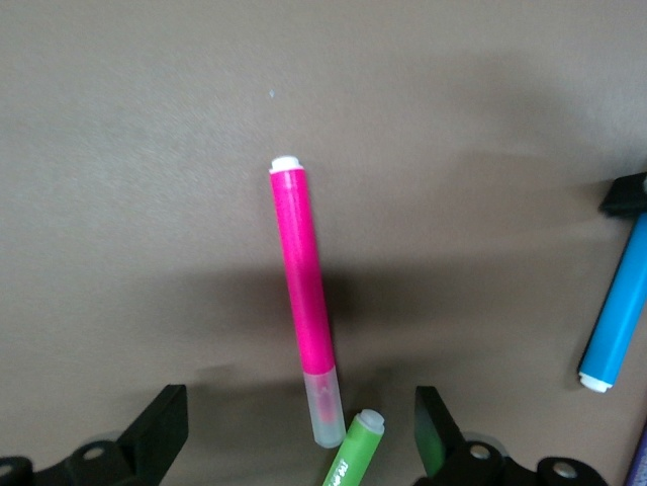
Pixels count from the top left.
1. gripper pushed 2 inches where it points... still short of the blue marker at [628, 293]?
No.
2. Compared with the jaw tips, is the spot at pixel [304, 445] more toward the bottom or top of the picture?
Bottom.
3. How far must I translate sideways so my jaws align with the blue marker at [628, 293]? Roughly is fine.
6 inches right.
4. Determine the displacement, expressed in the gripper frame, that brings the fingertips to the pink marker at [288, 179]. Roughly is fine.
0 inches left / 4 inches up / 0 inches forward.
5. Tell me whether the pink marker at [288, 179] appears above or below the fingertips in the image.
Above.
